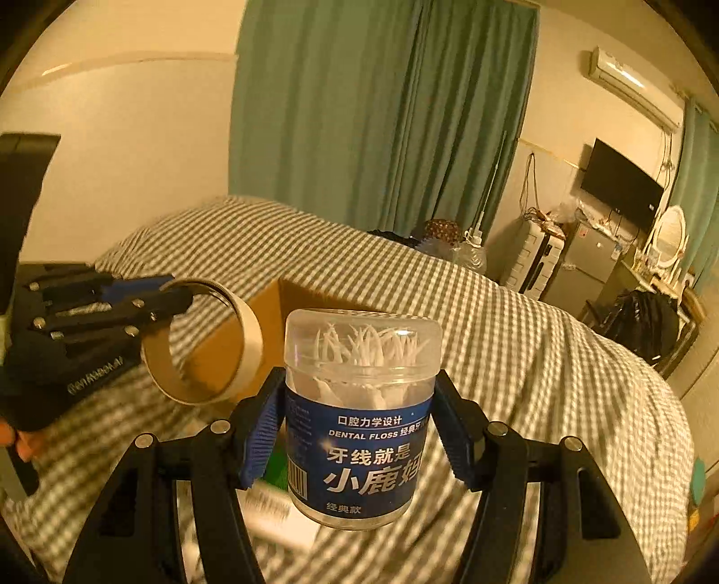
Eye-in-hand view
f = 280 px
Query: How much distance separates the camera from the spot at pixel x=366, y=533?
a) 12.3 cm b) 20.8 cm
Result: b)
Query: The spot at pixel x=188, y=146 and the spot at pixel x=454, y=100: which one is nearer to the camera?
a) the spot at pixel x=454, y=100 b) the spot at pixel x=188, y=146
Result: b)
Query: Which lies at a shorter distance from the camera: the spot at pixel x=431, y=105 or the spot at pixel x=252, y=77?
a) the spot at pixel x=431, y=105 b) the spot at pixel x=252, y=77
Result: b)
